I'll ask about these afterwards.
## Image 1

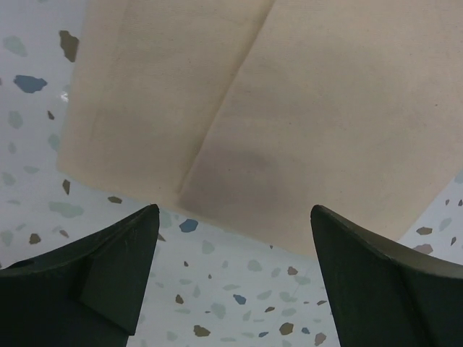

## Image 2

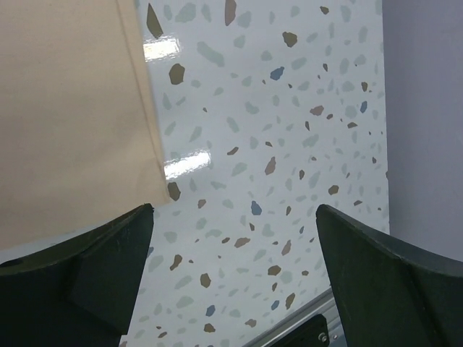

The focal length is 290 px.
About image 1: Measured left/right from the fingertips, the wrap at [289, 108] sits 31 millimeters to the right.
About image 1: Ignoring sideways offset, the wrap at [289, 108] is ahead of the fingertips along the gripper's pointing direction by 53 millimeters.
